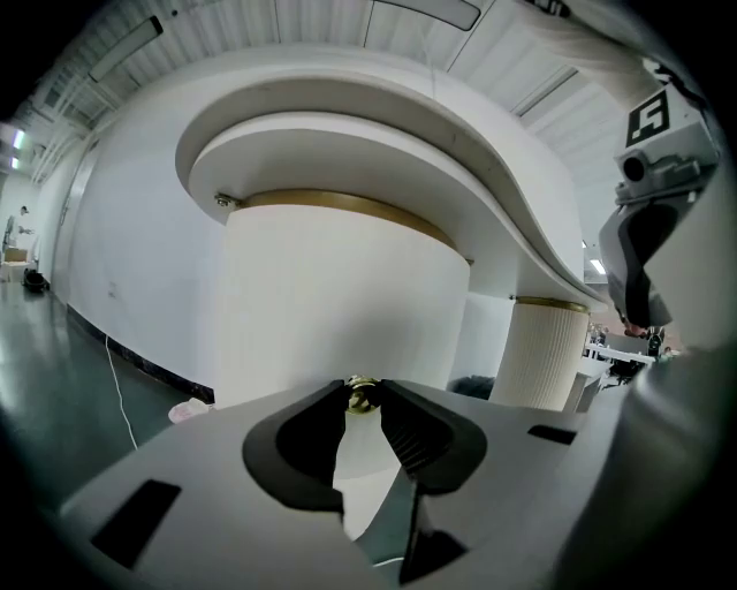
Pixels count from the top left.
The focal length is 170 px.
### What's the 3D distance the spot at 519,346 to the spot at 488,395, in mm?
312 mm

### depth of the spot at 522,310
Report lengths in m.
0.491 m

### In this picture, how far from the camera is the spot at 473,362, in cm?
78.7 cm

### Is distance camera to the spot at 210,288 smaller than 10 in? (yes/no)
no

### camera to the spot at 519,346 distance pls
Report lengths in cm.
47.4 cm

